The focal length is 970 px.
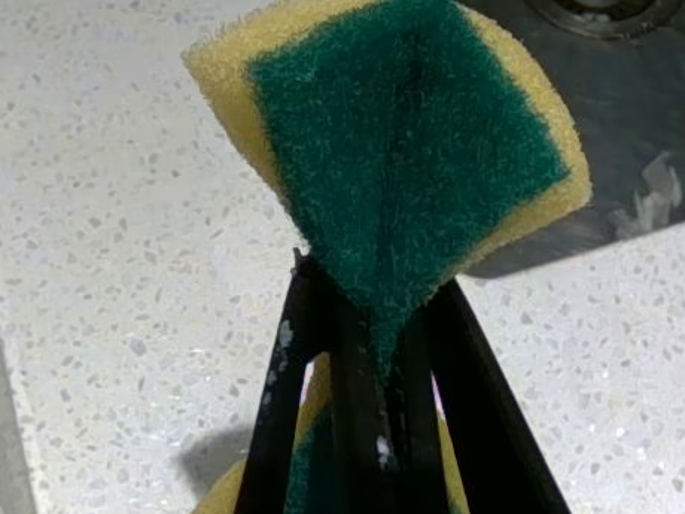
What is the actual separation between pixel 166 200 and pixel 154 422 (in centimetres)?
7.6

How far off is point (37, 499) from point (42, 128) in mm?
128

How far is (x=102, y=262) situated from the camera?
11.87 inches

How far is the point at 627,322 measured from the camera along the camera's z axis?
11.79 inches

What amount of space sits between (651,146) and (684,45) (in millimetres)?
86

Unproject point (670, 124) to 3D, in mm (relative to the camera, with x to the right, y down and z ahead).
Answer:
(201, -81, 615)

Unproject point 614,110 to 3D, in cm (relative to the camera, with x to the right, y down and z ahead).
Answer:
(16.8, -9.0, 62.0)

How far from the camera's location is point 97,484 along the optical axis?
0.267 m

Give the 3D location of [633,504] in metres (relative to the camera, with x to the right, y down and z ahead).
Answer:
(0.081, 0.069, 0.270)

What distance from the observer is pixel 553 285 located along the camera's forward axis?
0.306 metres

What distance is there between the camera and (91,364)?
0.934ft

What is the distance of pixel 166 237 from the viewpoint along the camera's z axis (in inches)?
12.10

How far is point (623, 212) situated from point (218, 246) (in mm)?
343

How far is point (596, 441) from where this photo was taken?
10.98 inches

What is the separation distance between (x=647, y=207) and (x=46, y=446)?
0.419m

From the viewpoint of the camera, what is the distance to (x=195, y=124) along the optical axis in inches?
13.03

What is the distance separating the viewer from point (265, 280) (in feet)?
0.996

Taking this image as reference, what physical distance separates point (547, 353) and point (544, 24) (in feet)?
1.353
